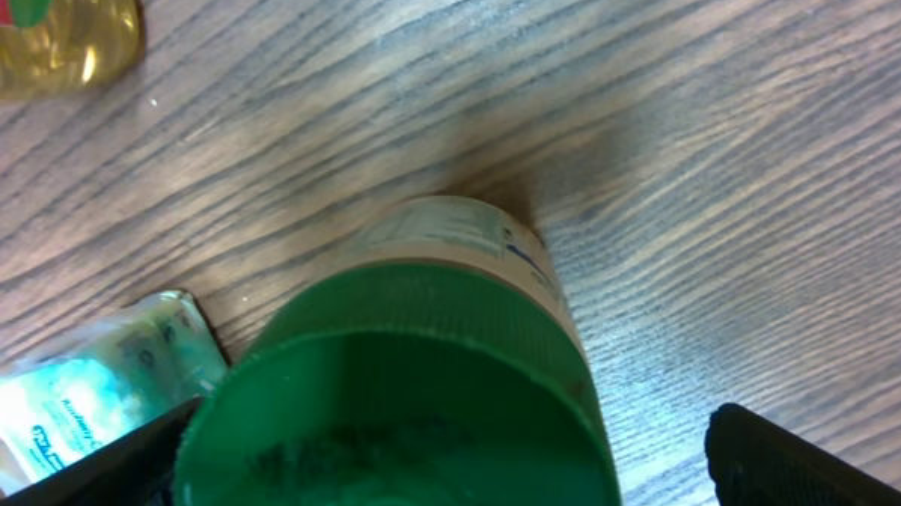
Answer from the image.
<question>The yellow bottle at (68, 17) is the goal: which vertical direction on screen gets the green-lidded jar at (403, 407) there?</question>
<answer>Up</answer>
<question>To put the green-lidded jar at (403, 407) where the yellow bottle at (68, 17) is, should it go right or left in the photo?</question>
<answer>Left</answer>
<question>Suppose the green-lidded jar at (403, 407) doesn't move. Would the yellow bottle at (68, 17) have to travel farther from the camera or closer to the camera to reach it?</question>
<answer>Closer</answer>
